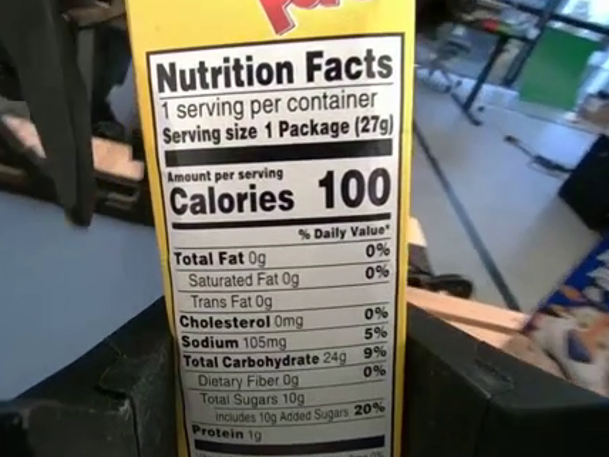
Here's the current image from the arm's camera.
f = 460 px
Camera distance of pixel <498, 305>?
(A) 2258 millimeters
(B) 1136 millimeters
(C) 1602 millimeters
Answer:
A
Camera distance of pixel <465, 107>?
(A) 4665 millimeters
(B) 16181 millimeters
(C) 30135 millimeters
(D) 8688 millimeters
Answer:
A
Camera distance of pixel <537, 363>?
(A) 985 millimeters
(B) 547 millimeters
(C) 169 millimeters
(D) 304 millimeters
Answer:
D
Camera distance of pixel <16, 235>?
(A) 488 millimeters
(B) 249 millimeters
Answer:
A
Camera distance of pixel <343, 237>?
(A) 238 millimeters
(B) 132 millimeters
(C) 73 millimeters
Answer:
C
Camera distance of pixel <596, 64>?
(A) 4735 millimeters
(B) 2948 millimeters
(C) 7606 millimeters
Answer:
A
